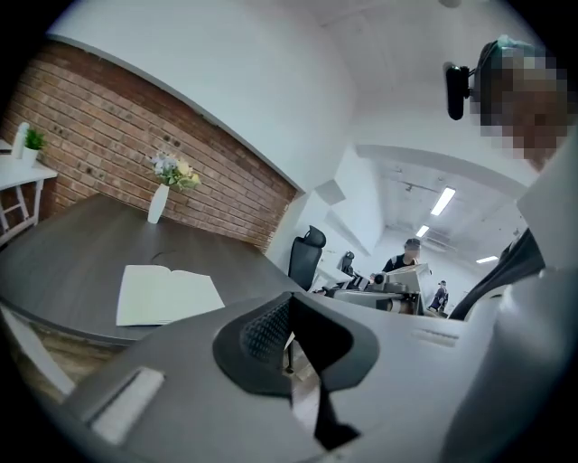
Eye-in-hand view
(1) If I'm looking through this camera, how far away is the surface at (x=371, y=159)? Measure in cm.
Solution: I'd estimate 209.0 centimetres.
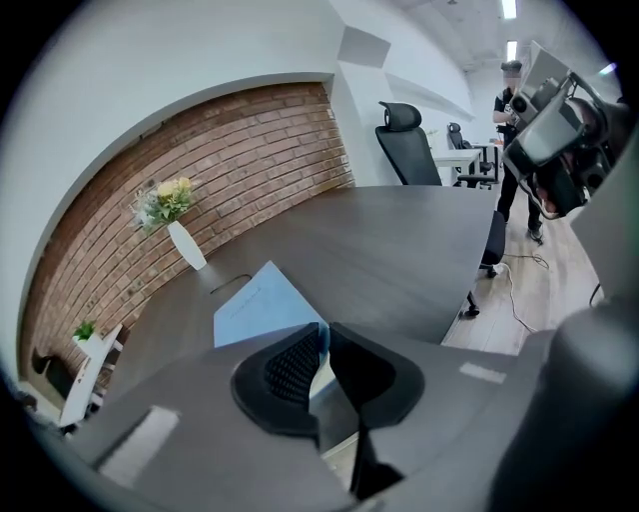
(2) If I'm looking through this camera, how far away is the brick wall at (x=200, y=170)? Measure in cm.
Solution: I'd estimate 52.4 centimetres.
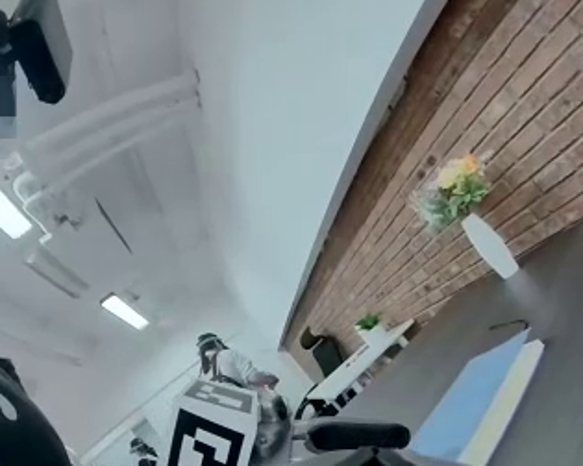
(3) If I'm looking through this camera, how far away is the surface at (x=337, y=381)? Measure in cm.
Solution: I'd estimate 133.0 centimetres.
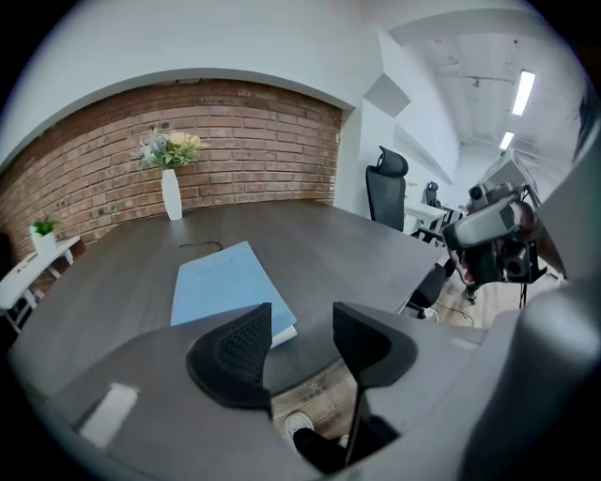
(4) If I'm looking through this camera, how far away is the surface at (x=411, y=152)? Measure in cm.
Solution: I'd estimate 140.6 centimetres.
